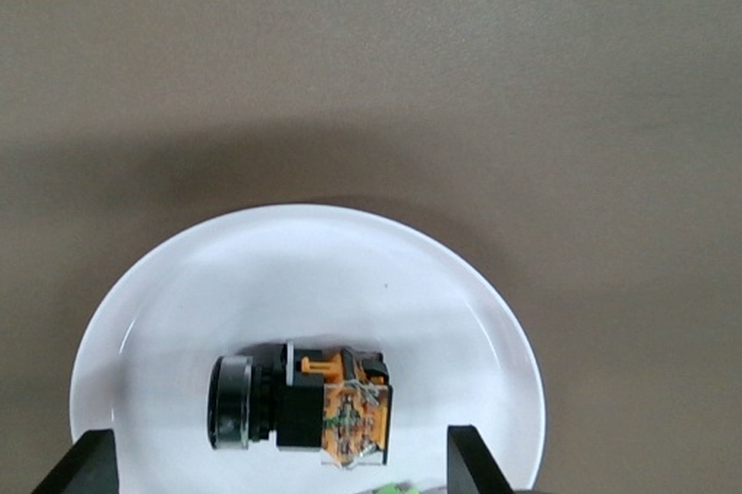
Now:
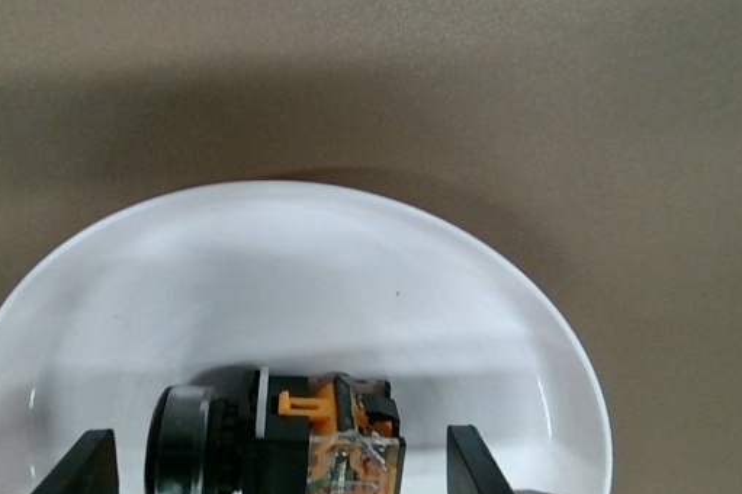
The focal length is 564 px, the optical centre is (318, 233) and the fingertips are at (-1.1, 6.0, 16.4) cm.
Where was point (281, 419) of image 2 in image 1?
[304, 375]
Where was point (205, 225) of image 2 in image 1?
[245, 238]
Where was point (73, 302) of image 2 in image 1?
[150, 298]
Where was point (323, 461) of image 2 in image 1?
[334, 403]
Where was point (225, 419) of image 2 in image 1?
[263, 377]
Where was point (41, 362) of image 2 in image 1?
[125, 344]
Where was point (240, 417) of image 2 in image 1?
[274, 372]
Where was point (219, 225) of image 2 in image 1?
[256, 239]
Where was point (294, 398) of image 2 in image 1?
[312, 362]
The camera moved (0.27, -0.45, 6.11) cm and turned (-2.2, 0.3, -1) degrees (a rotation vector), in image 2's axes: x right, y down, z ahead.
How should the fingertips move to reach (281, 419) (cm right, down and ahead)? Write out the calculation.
In image 1: (304, 375)
Lens distortion: small
Corrected for the turn = (304, 375) rotated by (2.2, -0.3, 1) degrees = (299, 352)
Disparity in y = 352 - 419 = -67 px
Pixels from centre = 352 - 233 = 119 px
Depth = (focal length * move down - pixels from centre * move ahead) / disparity = (564 * (-0.45) - 119 * 6.11) / (-67) = (-253.8 - 727.09) / (-67) = -980.89 / (-67) = 14.6 cm
Right of the camera = (x - centre x) * depth / focal length = (281 - 318) * 14.6 / 564 = -1.0 cm
Down from the camera = (y - centre y) * depth / focal length = (419 - 233) * 14.6 / 564 = 4.8 cm
Offset = (right, down, depth) - fingertips = (-1.0, 4.8, 14.6) - (-1.1, 6.0, 16.4) = (0.1, -1.2, -1.8) cm
Between the fingers? maybe
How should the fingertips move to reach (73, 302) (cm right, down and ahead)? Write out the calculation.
In image 1: (150, 298)
Lens distortion: small
Corrected for the turn = (150, 298) rotated by (2.2, -0.3, 1) degrees = (146, 273)
Disparity in x = 146 - 73 = 73 px
Pixels from centre = 146 - 318 = -172 px
Depth = (focal length * move right - pixels from centre * move ahead) / disparity = (564 * 0.27 - (-172) * 6.11) / 73 = (152.28 - (-1050.92)) / 73 = 1203.2 / 73 = 16.5 cm
Right of the camera = (x - centre x) * depth / focal length = (73 - 318) * 16.5 / 564 = -7.2 cm
Down from the camera = (y - centre y) * depth / focal length = (302 - 233) * 16.5 / 564 = 2.0 cm
Offset = (right, down, depth) - fingertips = (-7.2, 2.0, 16.5) - (-1.1, 6.0, 16.4) = (-6.1, -4.0, 0.1) cm
Between the fingers? no
